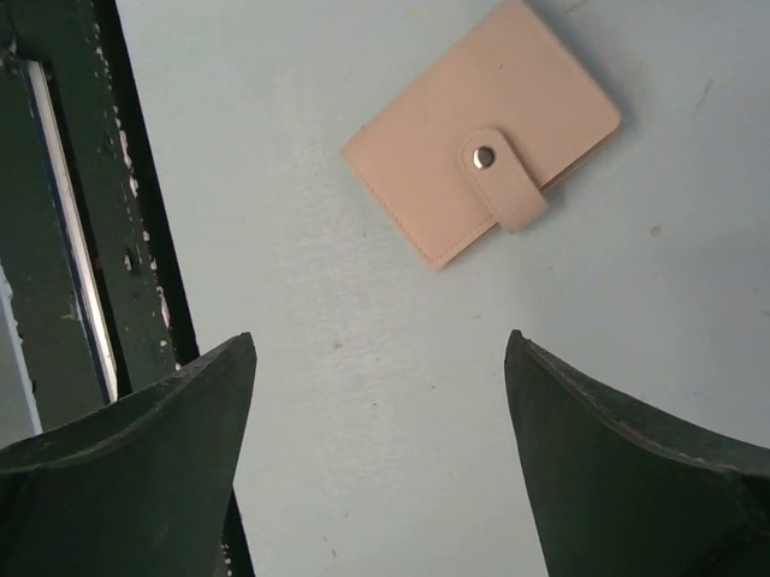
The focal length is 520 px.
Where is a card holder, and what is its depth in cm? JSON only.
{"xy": [504, 113], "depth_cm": 22.4}
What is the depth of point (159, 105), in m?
0.297
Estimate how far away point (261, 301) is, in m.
0.288
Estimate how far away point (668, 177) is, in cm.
22.2
